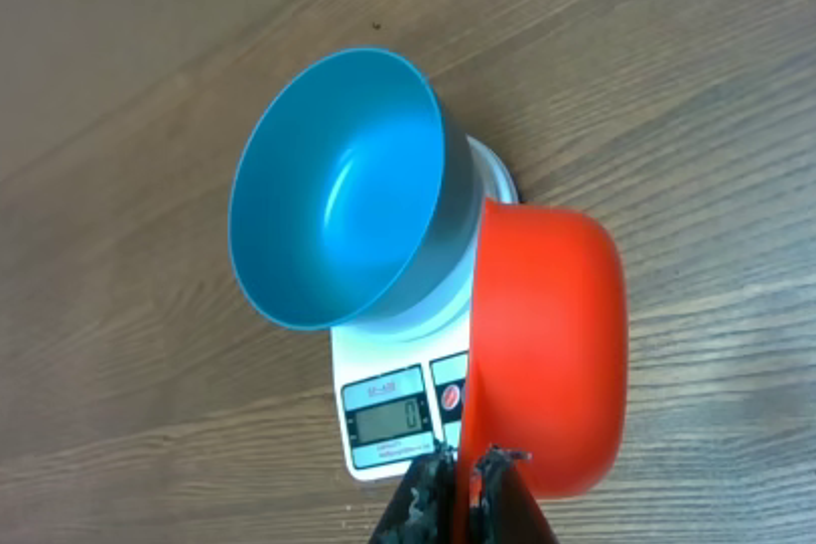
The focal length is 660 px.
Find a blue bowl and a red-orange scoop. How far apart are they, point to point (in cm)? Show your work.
Blue bowl: at (357, 184), depth: about 44.7 cm
Red-orange scoop: at (547, 391), depth: about 10.7 cm
Difference in the image plane: about 11.6 cm
Depth difference = 44.7 - 10.7 = 34.0 cm
Straight-line distance = sqrt(difference in the image plane^2 + depth difference^2) = sqrt(11.6^2 + 34.0^2) = 35.9 cm
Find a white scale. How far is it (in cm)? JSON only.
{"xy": [401, 353], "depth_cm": 41.7}
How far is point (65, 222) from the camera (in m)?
0.748
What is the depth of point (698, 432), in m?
0.333
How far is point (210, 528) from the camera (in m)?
0.501
